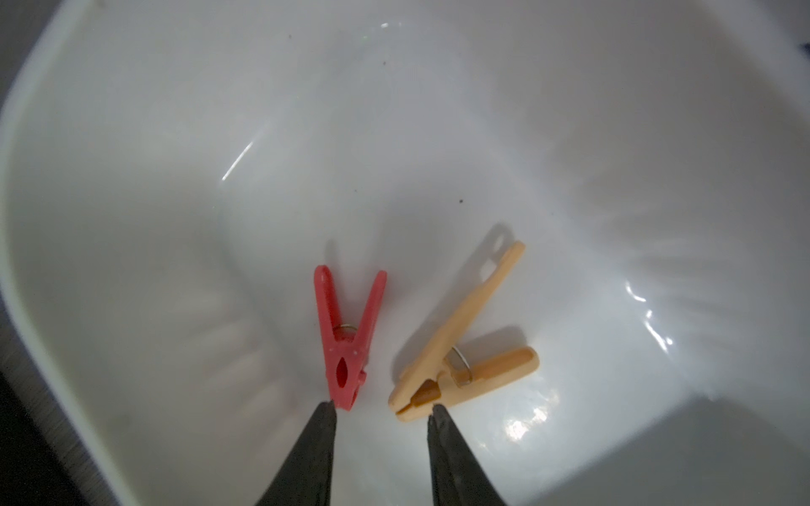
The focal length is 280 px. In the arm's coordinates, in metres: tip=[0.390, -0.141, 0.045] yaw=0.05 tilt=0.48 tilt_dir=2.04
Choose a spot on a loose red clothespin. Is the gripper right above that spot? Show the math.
Loose red clothespin: pixel (347, 341)
Spot straight below the gripper: (402, 389)
Gap right in the image ≈ -0.024 m
Gap up in the image ≈ 0.016 m
Image right, in the arm's axes = (cos(yaw), sin(yaw)) = (cos(0.05), sin(0.05)) = (0.999, 0.050)
Image up, in the arm's axes = (-sin(yaw), cos(yaw)) = (-0.050, 0.999)
Move = gap right × image right + gap up × image up = -0.024 × (0.999, 0.050) + 0.016 × (-0.050, 0.999) = (-0.025, 0.015) m
Goal = tip + move = (0.390, -0.141) + (-0.025, 0.015) = (0.365, -0.126) m
Distance to move = √((-0.025)² + 0.015²) = 0.029 m
Lined up (within 0.02 m)? 0.029 ≥ 0.02, so no
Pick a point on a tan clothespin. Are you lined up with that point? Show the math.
Tan clothespin: pixel (442, 344)
Spot straight below the gripper: (402, 389)
Gap right in the image ≈ 0.016 m
Gap up in the image ≈ 0.016 m
Image right, in the arm's axes = (cos(yaw), sin(yaw)) = (cos(0.05), sin(0.05)) = (0.999, 0.050)
Image up, in the arm's axes = (-sin(yaw), cos(yaw)) = (-0.050, 0.999)
Move = gap right × image right + gap up × image up = 0.016 × (0.999, 0.050) + 0.016 × (-0.050, 0.999) = (0.015, 0.017) m
Goal = tip + move = (0.390, -0.141) + (0.015, 0.017) = (0.405, -0.124) m
Distance to move = √(0.015² + 0.017²) = 0.023 m
Lined up (within 0.02 m)? 0.023 ≥ 0.02, so no
